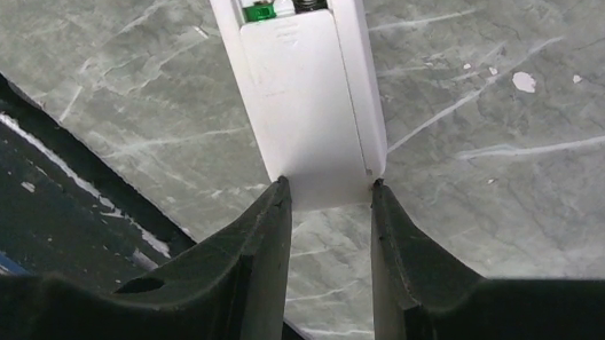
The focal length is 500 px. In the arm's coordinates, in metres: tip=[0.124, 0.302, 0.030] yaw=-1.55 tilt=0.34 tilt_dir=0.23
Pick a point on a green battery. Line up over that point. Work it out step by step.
Green battery: pixel (258, 9)
Where the gripper would land: (331, 193)
Error right in the image ≈ -0.017 m
Error up in the image ≈ 0.056 m
Image right, in the arm's axes = (cos(yaw), sin(yaw)) = (cos(-1.55), sin(-1.55)) = (0.021, -1.000)
Image up, in the arm's axes = (-sin(yaw), cos(yaw)) = (1.000, 0.021)
Move = error right * image right + error up * image up = -0.017 * (0.021, -1.000) + 0.056 * (1.000, 0.021) = (0.056, 0.018) m
Goal = tip + move = (0.124, 0.302) + (0.056, 0.018) = (0.180, 0.320) m
Length of the move = sqrt(0.056^2 + 0.018^2) = 0.059 m
Lined up before the move (within 0.02 m)? 0.059 >= 0.02, so no
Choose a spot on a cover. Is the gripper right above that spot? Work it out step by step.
Cover: pixel (297, 82)
Where the gripper would land: (331, 193)
Error right in the image ≈ -0.008 m
Error up in the image ≈ 0.037 m
Image right, in the arm's axes = (cos(yaw), sin(yaw)) = (cos(-1.55), sin(-1.55)) = (0.021, -1.000)
Image up, in the arm's axes = (-sin(yaw), cos(yaw)) = (1.000, 0.021)
Move = error right * image right + error up * image up = -0.008 * (0.021, -1.000) + 0.037 * (1.000, 0.021) = (0.037, 0.009) m
Goal = tip + move = (0.124, 0.302) + (0.037, 0.009) = (0.161, 0.311) m
Length of the move = sqrt(0.037^2 + 0.009^2) = 0.038 m
Lined up (within 0.02 m)? 0.038 >= 0.02, so no
